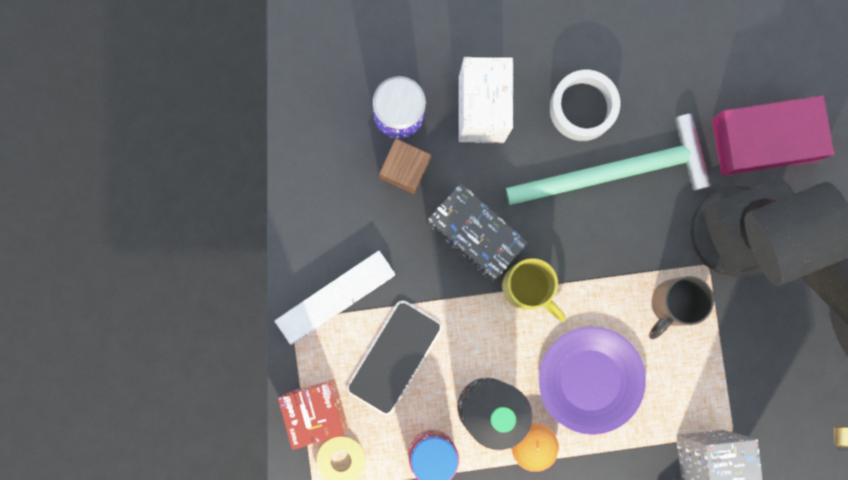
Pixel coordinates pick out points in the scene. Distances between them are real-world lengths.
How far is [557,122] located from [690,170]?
0.210 meters

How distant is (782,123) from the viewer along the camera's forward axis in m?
2.056

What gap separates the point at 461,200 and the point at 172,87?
1.041 meters

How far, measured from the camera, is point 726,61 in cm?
213.9

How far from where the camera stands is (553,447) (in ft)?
6.685

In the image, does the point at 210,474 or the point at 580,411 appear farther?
the point at 210,474

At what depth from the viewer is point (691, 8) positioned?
2.144 metres

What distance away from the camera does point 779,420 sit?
2.105 metres

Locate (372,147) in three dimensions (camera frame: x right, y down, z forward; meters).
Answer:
(-0.076, -0.137, 2.119)

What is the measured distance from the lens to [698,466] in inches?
77.23

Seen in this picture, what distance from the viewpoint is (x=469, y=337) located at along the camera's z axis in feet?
6.892

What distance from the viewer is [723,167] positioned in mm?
2108

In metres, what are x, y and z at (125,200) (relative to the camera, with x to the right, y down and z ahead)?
(-0.598, -0.079, 2.861)

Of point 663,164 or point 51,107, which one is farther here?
point 51,107

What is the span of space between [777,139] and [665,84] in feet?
0.623

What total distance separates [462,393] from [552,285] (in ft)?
0.664
